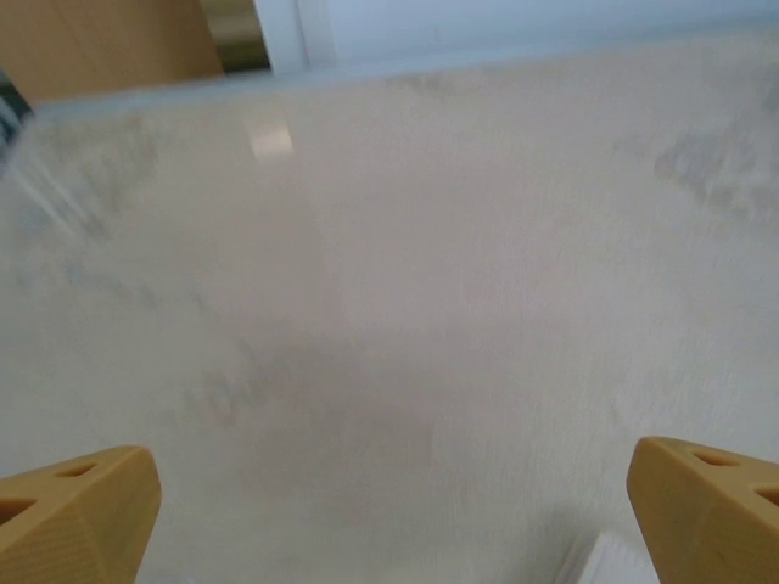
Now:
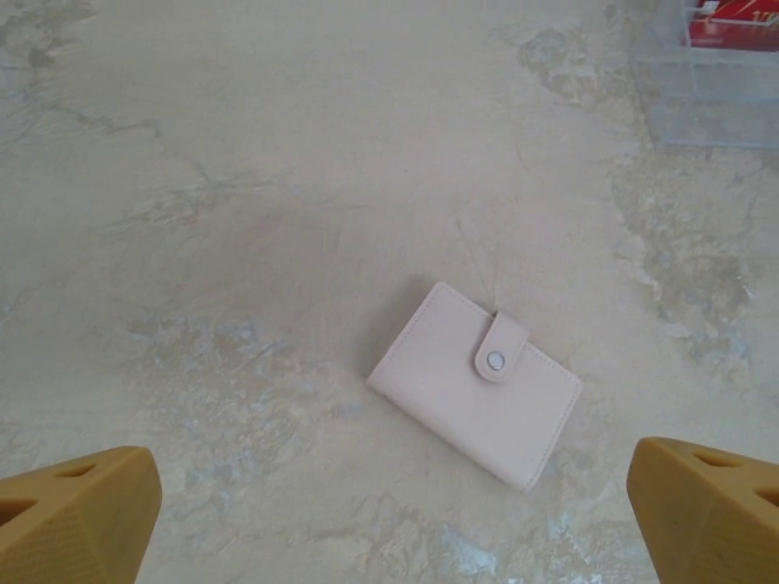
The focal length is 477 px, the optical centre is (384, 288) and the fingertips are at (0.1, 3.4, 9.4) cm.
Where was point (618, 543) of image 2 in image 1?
out of view
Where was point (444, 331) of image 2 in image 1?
out of view
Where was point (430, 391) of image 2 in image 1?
out of view
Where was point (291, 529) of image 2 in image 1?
out of view
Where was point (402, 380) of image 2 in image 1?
out of view
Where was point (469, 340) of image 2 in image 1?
out of view
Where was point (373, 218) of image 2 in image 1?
[480, 409]
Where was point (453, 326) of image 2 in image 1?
out of view
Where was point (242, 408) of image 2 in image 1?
out of view
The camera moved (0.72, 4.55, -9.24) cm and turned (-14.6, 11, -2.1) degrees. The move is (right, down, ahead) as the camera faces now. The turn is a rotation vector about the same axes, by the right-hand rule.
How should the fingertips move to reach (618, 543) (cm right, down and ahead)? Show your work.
In image 1: out of view, so can't triangulate
Estimated depth ≈ 26.2 cm
Right of the camera ≈ 13.1 cm
Down from the camera ≈ 14.2 cm
From the fingertips = (right, down, depth) - fingertips = (13.1, 14.2, 26.2) - (0.1, 3.4, 9.4) = (13.0, 10.8, 16.8) cm
If I closed now, would that point be between the fingertips? no
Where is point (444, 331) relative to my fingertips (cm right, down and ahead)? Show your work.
In image 1: out of view, so can't triangulate
Estimated depth ≈ 27.0 cm
Right of the camera = (x - centre x) * depth / focal length = (444 - 384) * 27.0 / 477 = 3.4 cm
Down from the camera = (y - centre y) * depth / focal length = (331 - 288) * 27.0 / 477 = 2.4 cm
From the fingertips = (right, down, depth) - fingertips = (3.4, 2.4, 27.0) - (0.1, 3.4, 9.4) = (3.3, -1.0, 17.6) cm
If I closed now, would that point be between the fingertips? no
